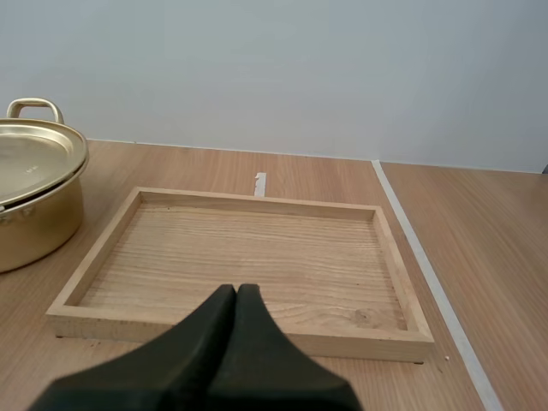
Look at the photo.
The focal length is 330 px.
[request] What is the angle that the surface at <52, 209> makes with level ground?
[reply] 74 degrees
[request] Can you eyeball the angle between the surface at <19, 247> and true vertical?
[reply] 13 degrees
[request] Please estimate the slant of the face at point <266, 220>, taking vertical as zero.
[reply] 88 degrees
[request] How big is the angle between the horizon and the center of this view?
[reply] 35 degrees
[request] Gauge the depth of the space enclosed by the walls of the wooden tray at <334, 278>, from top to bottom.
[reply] 1.6cm
